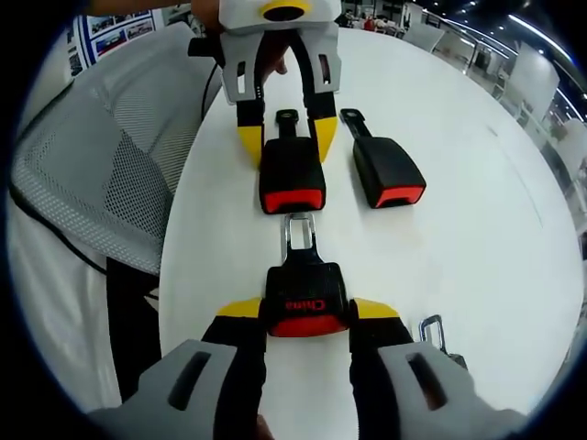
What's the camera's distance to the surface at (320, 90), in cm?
Roughly 13.2 cm from the viewpoint.
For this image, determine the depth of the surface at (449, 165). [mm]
I'd estimate 191 mm.
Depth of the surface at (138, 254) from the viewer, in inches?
Around 5.0 in.
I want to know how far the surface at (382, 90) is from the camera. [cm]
27.7 cm or so.
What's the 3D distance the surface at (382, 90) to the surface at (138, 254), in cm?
approx 42.8 cm
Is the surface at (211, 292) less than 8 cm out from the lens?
no
